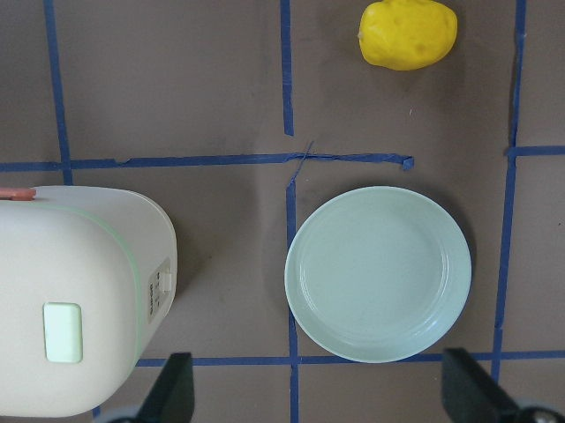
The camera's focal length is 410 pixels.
L/R offset from the jaws to the button at (62, 316) ... 16.6 cm left
forward distance from fingertips along the approach axis to the button at (62, 316) ... 12.0 cm
